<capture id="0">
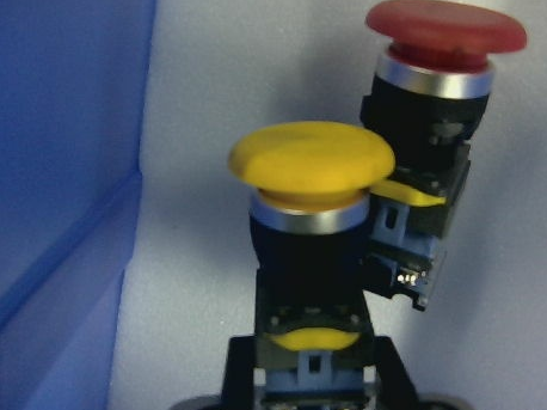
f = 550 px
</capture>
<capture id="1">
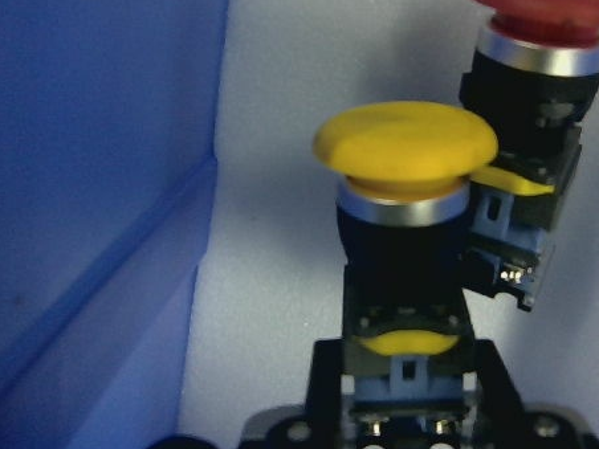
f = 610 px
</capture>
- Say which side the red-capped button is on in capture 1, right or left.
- right
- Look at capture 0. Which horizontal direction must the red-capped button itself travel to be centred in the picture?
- left
